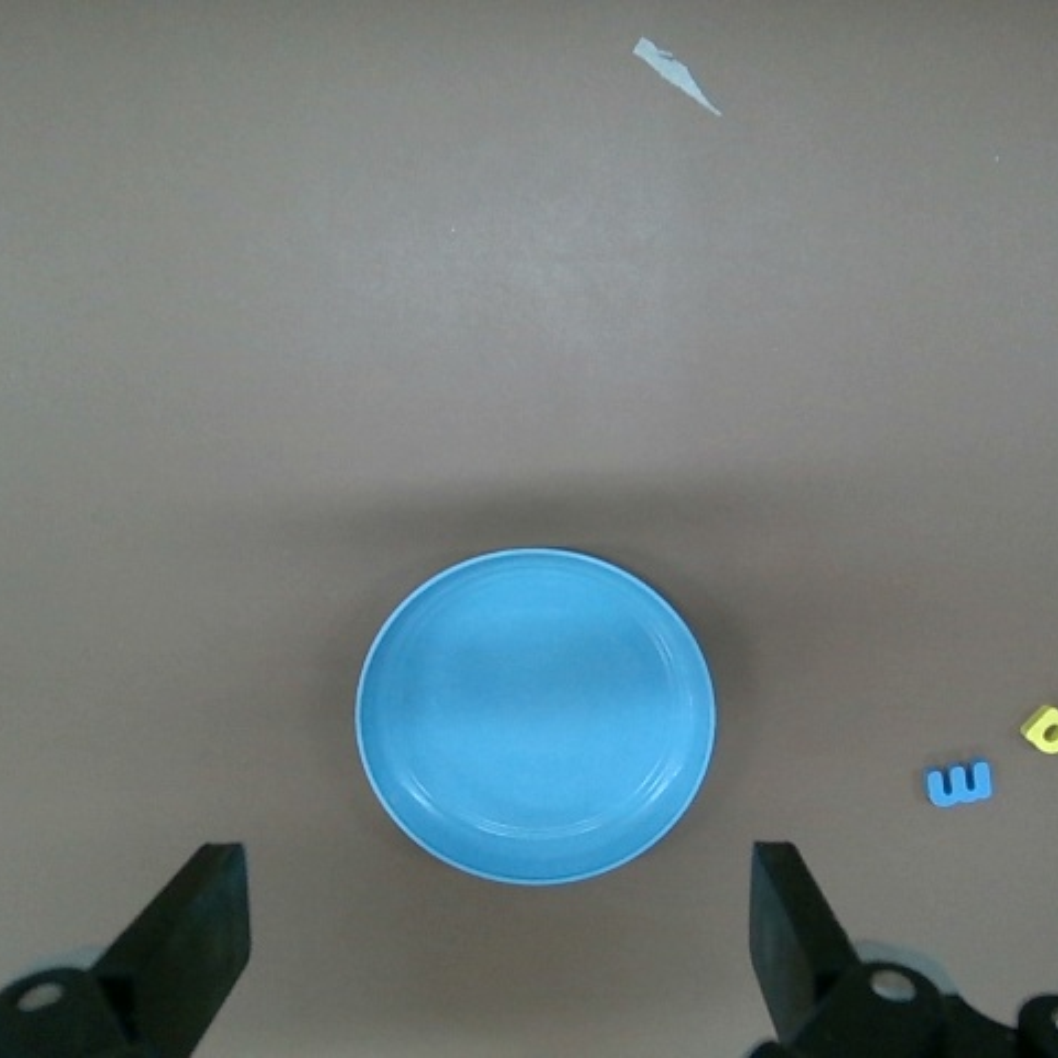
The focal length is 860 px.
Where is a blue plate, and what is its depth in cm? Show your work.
Location: (536, 699)
Edges: (358, 716), (713, 716)
Size in the image = 713 − 358 = 355 px
Actual size ≈ 19.5 cm
Distance = focal length × actual size / size in the image = 860 × 19.5 / 355 = 47.2 cm
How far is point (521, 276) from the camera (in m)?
0.448
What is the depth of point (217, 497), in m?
0.469
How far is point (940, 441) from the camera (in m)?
0.465
